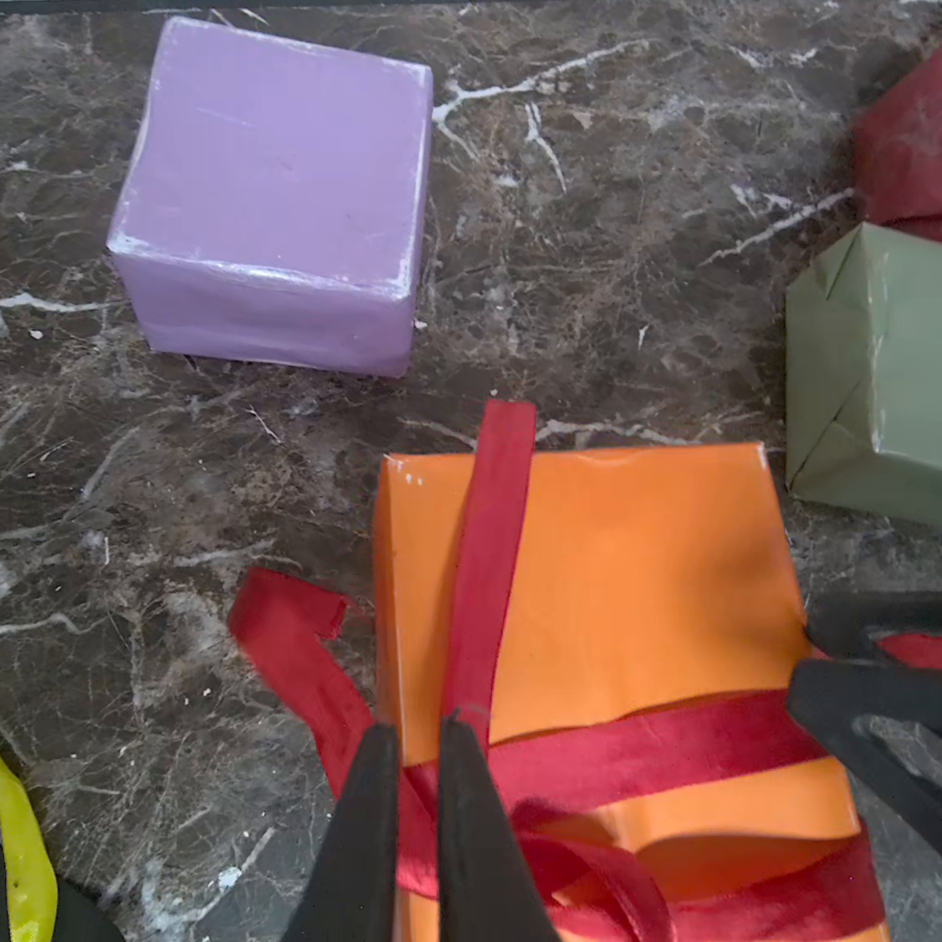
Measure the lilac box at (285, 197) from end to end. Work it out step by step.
Actual size: about 12.9 cm
Endpoints: (126, 179), (422, 213)
Size in the image = sqrt((422 - 126)^2 + (213 - 179)^2) = 298 px
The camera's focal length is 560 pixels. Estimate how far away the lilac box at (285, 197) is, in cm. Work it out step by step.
Distance = focal length * actual size / size in the image = 560 * 12.9 / 298 = 24.2 cm
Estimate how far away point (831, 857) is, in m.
0.161
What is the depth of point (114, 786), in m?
0.242
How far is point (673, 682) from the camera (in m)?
0.173
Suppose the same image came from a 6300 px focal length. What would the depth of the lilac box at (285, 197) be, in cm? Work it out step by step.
Distance = focal length * actual size / size in the image = 6300 * 12.9 / 298 = 272.7 cm
